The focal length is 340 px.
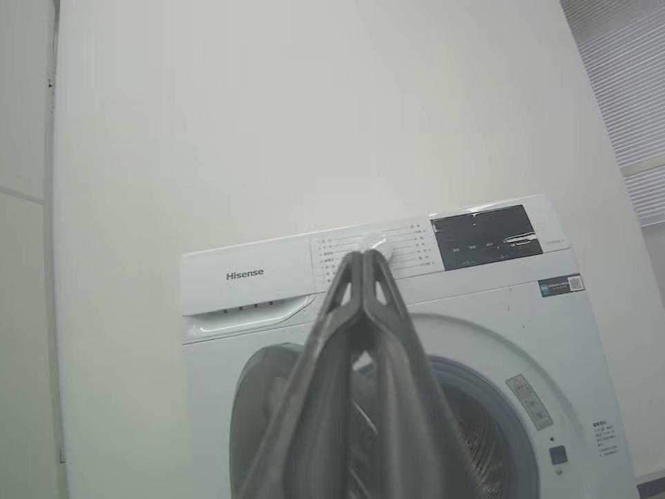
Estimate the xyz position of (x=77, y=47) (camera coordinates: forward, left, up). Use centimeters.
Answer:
(134.5, 98.8, 78.2)

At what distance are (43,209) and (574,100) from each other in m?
1.900

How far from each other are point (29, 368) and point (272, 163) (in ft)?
3.116

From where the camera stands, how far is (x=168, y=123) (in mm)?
1252

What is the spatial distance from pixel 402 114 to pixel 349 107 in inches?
7.57

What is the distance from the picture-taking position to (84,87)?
1311 millimetres

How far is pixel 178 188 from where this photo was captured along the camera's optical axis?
1207 mm

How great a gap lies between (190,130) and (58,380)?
36.07 inches

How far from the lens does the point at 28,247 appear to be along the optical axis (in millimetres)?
1124

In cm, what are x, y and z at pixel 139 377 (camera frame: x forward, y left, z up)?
(111.9, 59.9, -39.9)

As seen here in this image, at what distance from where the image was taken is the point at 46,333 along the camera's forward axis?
1133 millimetres

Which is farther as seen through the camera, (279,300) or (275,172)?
(275,172)

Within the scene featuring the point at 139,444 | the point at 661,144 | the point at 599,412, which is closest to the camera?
the point at 599,412

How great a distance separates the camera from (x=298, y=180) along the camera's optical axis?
1.176 meters

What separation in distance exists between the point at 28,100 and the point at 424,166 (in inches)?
53.79

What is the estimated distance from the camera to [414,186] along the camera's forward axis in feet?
3.742

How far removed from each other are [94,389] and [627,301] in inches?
68.50

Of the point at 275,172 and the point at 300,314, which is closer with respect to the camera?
the point at 300,314

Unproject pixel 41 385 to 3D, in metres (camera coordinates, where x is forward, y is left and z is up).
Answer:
(1.083, 0.874, -0.410)

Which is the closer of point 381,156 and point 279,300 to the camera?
point 279,300

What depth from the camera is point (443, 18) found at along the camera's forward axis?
4.032 ft

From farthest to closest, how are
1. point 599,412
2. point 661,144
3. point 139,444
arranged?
1. point 661,144
2. point 139,444
3. point 599,412

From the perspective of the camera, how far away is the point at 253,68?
125.7 centimetres
